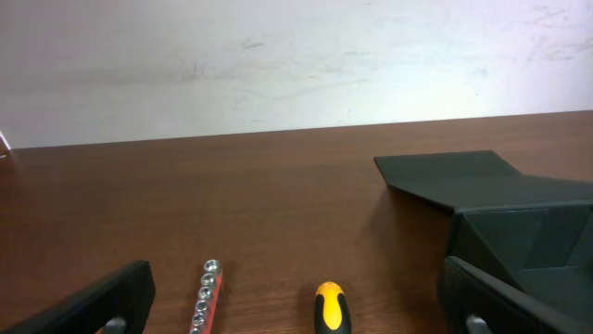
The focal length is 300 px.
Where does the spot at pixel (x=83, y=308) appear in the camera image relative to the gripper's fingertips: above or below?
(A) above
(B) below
(B)
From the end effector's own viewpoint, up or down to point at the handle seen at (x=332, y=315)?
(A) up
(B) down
(B)
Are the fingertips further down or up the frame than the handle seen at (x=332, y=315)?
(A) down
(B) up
(B)
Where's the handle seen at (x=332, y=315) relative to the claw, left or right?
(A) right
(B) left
(A)
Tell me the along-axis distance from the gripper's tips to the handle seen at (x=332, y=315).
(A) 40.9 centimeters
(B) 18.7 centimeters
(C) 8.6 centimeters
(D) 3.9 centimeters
(C)
